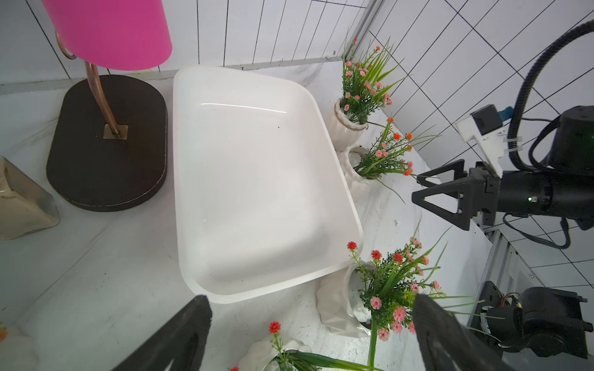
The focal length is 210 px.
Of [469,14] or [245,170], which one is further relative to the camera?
[469,14]

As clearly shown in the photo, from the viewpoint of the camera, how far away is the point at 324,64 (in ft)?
2.102

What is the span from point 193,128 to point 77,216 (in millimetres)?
189

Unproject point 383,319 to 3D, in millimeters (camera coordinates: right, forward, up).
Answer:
(83, 223, -135)

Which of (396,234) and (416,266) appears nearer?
(416,266)

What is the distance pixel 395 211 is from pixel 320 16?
515mm

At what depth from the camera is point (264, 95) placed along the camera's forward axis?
1.406ft

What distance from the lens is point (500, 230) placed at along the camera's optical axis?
1.990ft

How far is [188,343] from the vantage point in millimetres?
79

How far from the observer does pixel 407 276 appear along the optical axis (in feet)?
0.786

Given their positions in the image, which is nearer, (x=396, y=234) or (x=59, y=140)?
(x=59, y=140)

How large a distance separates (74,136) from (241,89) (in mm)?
251

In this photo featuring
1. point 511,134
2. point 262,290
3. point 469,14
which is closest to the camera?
point 262,290

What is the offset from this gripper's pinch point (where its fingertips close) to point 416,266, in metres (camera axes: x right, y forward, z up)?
(0.126, 0.144, -0.036)

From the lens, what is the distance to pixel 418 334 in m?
0.089

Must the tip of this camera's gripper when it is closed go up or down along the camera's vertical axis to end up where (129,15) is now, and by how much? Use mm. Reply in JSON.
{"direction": "up", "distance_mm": 178}

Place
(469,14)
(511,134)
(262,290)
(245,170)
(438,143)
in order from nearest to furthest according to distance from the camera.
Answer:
(262,290) → (511,134) → (245,170) → (469,14) → (438,143)

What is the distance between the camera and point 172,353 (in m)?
0.069

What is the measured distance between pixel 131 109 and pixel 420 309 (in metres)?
0.430

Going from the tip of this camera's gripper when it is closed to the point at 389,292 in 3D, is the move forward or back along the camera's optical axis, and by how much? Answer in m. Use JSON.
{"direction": "forward", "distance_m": 0.142}

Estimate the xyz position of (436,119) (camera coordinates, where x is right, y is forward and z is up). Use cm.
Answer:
(38.7, 62.0, 18.4)

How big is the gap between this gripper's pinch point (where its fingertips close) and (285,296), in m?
0.241

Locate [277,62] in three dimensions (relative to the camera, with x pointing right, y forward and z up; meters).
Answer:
(-0.078, 0.570, 0.318)

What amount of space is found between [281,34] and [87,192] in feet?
1.643

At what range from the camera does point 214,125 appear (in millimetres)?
386

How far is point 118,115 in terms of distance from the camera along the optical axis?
0.314m

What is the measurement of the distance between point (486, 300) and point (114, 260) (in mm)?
681
